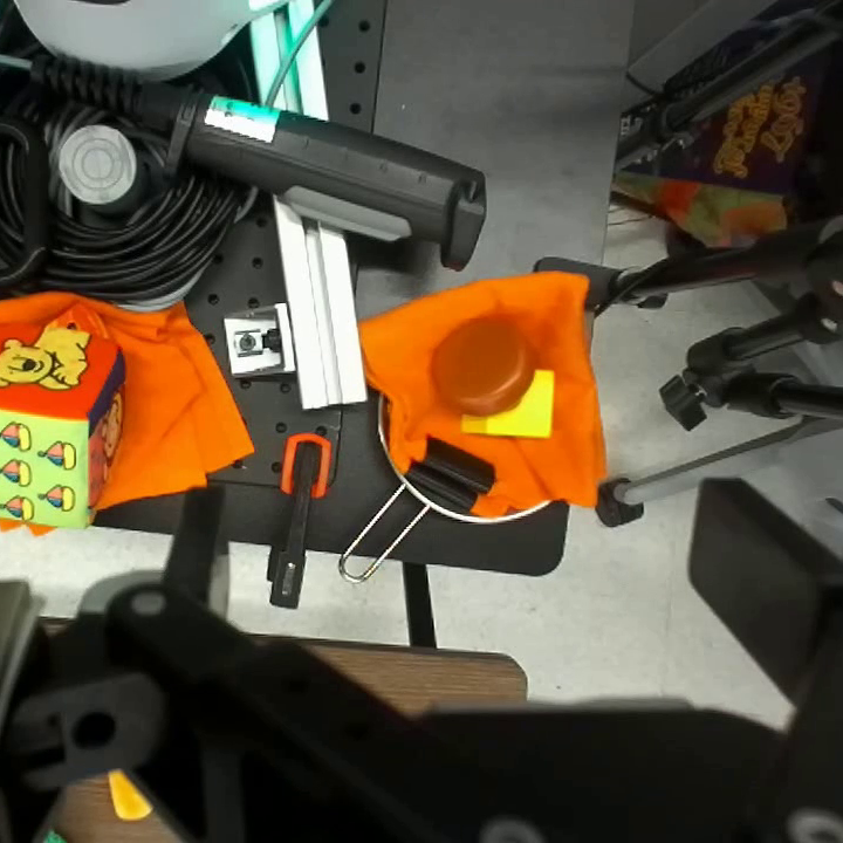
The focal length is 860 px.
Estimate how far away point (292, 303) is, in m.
0.51
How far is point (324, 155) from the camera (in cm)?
45.4
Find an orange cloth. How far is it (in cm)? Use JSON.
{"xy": [552, 470], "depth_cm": 53.9}
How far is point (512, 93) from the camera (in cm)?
54.8
